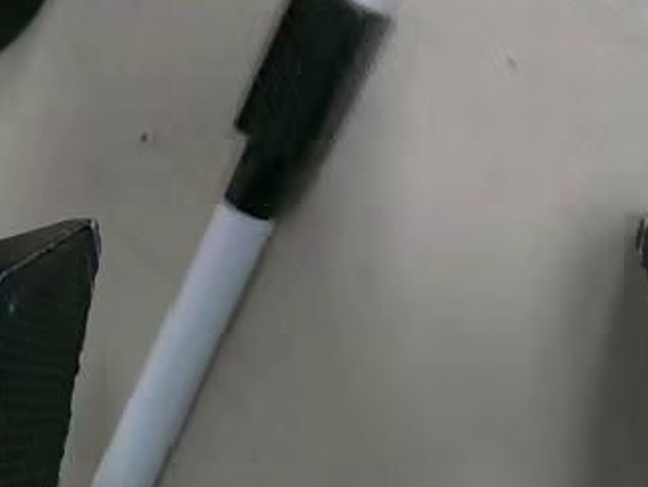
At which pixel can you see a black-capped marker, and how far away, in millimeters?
(261, 195), 117 millimeters

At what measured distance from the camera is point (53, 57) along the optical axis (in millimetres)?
136

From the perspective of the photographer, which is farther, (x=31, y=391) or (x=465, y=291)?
(x=465, y=291)

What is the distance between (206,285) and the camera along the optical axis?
0.13 meters

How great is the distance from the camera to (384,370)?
0.12 meters

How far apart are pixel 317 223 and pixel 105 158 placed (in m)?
0.04

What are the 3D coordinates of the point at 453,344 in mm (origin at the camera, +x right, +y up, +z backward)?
(18, -14, -115)

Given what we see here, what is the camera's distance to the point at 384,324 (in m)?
0.12

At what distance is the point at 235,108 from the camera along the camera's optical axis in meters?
0.12

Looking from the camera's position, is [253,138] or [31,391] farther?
[253,138]

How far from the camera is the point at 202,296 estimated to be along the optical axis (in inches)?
5.01

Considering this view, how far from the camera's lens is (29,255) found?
81mm

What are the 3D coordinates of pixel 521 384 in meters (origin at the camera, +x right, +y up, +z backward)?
(0.027, -0.019, -0.111)

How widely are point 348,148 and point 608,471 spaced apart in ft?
0.18

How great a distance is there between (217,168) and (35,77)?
0.135 ft

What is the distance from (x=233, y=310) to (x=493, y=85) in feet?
0.17

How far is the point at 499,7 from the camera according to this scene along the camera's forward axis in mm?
105

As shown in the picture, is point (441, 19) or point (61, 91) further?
point (61, 91)
